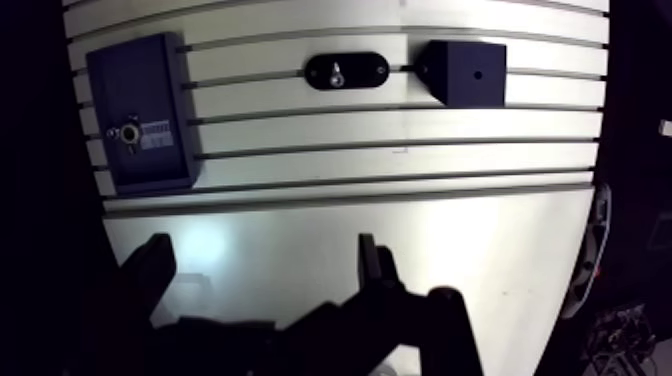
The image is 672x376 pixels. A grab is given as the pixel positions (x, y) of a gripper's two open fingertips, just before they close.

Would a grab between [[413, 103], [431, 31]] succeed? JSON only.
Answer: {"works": false, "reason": "slips"}

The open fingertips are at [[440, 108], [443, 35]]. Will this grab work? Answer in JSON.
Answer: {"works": true}

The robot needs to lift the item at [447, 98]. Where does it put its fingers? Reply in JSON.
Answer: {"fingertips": [[441, 107], [453, 35]]}

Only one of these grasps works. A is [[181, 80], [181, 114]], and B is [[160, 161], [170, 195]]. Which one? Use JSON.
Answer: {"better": "B", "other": "too_narrow"}

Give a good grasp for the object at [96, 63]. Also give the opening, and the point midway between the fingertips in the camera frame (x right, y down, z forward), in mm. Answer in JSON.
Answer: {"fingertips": [[166, 100], [197, 94]], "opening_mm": 45, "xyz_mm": [-195, -131, 459]}

